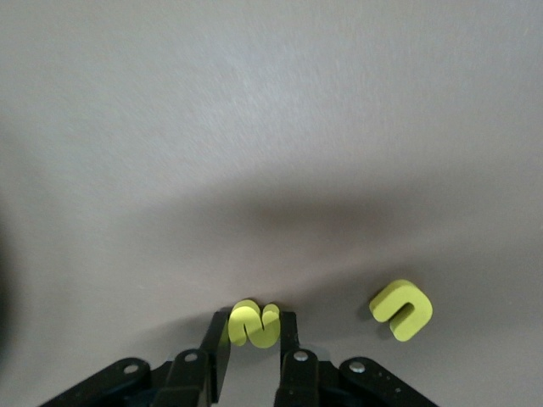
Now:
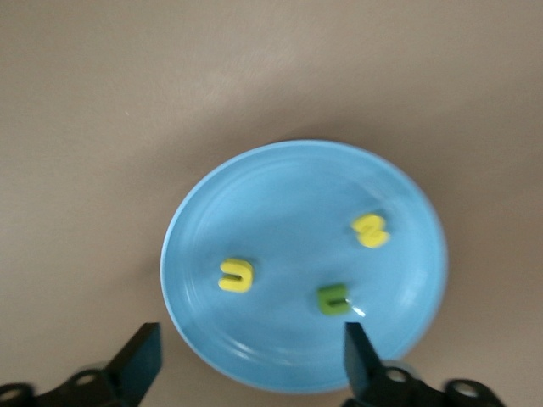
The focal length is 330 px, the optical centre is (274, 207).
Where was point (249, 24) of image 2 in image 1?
out of view
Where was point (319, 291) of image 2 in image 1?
out of view
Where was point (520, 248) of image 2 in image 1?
[162, 300]
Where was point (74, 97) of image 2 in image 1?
out of view
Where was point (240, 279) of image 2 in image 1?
out of view
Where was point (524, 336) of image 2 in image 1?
out of view
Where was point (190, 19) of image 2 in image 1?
out of view
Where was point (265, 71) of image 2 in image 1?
out of view
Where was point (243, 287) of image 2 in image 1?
out of view
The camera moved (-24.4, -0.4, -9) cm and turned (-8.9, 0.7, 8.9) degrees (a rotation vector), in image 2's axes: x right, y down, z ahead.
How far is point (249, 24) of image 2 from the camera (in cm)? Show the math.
Match in image 1: out of view, so can't triangulate
Depth ≈ 20.5 cm
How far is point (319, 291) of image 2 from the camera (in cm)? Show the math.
Match in image 1: out of view, so can't triangulate
Depth ≈ 25.1 cm
